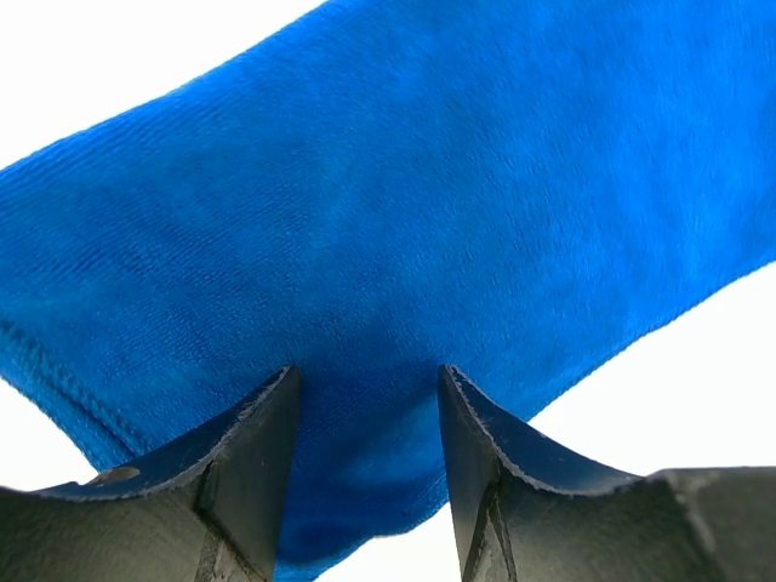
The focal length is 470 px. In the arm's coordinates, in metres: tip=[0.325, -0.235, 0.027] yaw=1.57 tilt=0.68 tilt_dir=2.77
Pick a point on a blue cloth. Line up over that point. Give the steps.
Blue cloth: at (497, 188)
Spot straight below the gripper: (368, 370)
Gap right in the image ≈ 0.042 m
Gap up in the image ≈ 0.057 m
Image right, in the arm's axes = (cos(yaw), sin(yaw)) = (cos(1.57), sin(1.57)) = (0.001, 1.000)
Image up, in the arm's axes = (-sin(yaw), cos(yaw)) = (-1.000, 0.001)
Move = gap right × image right + gap up × image up = 0.042 × (0.001, 1.000) + 0.057 × (-1.000, 0.001) = (-0.057, 0.042) m
Goal = tip + move = (0.325, -0.235) + (-0.057, 0.042) = (0.268, -0.193) m
Distance to move = √((-0.057)² + 0.042²) = 0.071 m
Lined up to begin with (within 0.02 m)? 0.071 ≥ 0.02, so no
